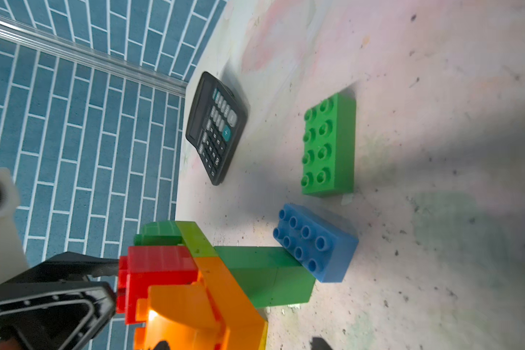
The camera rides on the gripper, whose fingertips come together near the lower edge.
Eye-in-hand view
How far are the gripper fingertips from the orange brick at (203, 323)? 0.018m from the fingertips.
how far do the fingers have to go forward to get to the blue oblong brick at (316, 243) Around 0.074m to go.
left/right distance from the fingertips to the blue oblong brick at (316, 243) Probably 0.053m to the right.
